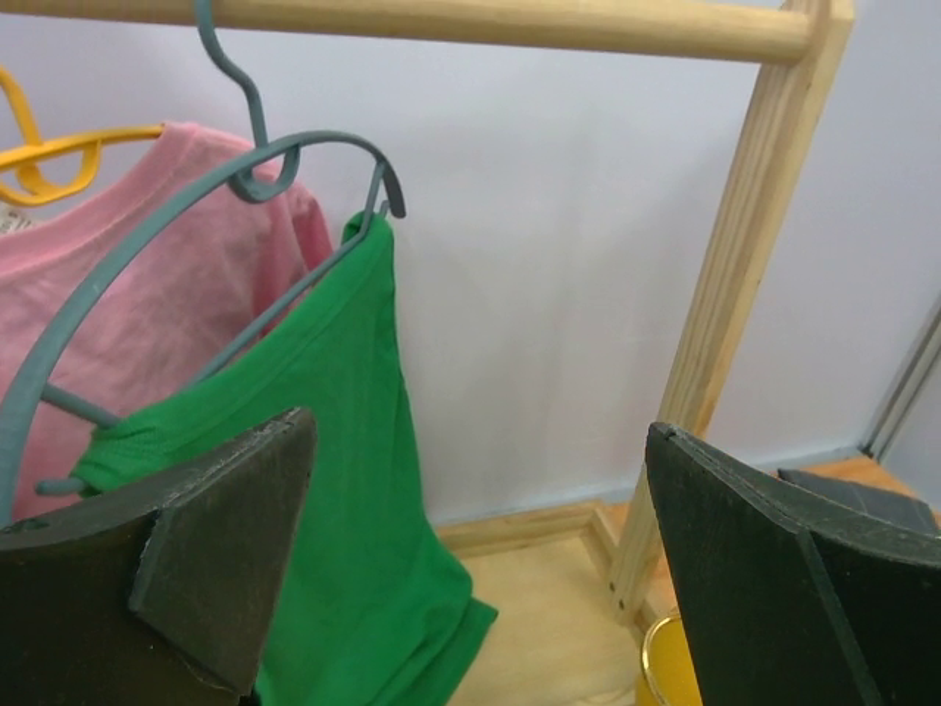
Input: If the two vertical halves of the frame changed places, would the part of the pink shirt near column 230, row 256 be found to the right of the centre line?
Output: Yes.
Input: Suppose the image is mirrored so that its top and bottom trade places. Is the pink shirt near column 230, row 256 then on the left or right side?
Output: Left.
